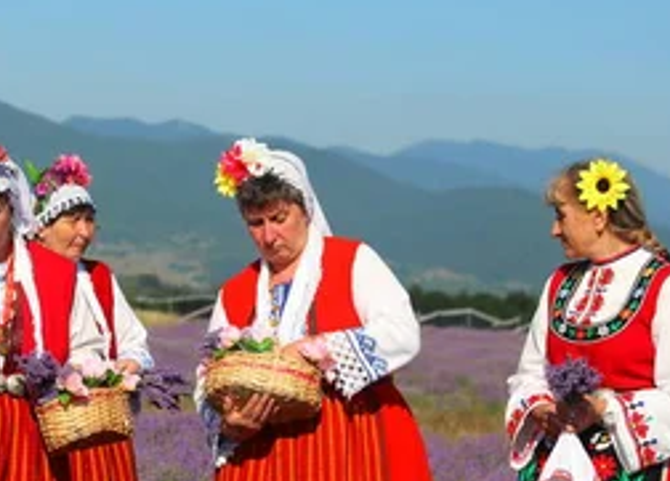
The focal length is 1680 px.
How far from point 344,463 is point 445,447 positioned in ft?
24.5

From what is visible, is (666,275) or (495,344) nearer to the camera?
(666,275)

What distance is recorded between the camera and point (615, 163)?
14.9 feet

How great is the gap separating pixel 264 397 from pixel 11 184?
41.0 inches

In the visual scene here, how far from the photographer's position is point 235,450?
15.3 feet

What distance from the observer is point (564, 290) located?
4825mm

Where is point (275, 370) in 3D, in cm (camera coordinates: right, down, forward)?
(-15, 34, 435)

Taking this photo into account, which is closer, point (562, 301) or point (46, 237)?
point (562, 301)

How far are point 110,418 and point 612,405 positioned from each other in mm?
1361

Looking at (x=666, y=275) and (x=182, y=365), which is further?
(x=182, y=365)

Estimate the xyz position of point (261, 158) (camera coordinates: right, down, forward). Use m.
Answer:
(-0.20, -0.23, 4.69)

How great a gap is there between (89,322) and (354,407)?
87cm

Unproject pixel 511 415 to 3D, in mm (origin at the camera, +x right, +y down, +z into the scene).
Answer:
(494, 492, 4742)

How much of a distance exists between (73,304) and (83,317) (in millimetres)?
64

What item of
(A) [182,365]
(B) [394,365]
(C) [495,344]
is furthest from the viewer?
(C) [495,344]

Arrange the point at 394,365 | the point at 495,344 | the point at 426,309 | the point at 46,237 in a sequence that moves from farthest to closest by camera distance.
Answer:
the point at 426,309
the point at 495,344
the point at 46,237
the point at 394,365

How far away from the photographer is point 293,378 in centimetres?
437

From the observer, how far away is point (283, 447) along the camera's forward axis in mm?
4596

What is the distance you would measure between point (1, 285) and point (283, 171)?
2.86 ft

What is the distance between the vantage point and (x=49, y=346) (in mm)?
4758

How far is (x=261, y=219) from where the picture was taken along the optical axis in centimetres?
467

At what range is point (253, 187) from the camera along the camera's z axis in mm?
4653

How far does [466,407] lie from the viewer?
1770 cm
